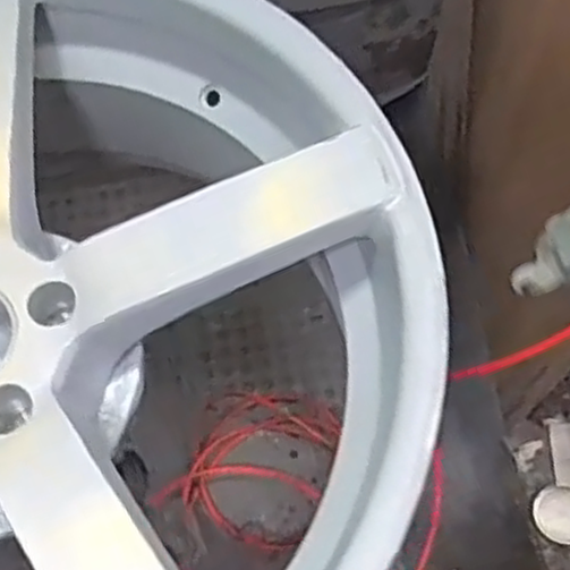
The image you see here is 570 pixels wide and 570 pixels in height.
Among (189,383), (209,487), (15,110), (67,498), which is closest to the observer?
(67,498)

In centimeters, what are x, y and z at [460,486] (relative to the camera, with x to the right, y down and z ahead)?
(27.7, 31.9, 131.8)

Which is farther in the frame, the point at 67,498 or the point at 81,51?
the point at 81,51

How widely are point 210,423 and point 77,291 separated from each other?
1007mm

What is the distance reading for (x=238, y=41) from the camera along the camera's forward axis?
0.528 m

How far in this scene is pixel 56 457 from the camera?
0.418m

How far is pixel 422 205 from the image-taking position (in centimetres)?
45.4

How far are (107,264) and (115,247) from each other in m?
0.011

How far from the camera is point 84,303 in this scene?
18.77 inches

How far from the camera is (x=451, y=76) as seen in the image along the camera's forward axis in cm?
132.2

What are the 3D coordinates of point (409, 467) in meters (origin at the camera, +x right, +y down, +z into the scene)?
(0.060, 0.089, 0.403)

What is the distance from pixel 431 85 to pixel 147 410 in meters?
0.716

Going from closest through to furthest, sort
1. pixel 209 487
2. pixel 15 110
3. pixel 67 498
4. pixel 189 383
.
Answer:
pixel 67 498
pixel 15 110
pixel 209 487
pixel 189 383

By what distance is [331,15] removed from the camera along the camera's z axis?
135.9 centimetres

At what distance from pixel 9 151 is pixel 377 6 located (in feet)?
3.147

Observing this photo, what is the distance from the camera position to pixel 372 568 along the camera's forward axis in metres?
0.378

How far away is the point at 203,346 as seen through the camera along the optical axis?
147.9cm

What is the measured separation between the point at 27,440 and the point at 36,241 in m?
0.148

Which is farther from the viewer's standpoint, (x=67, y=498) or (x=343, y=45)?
(x=343, y=45)

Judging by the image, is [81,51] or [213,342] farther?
[213,342]

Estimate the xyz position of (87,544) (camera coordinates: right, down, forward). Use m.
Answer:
(-0.096, 0.126, 0.393)

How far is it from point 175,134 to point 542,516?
963mm

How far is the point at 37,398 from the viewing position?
1.484ft
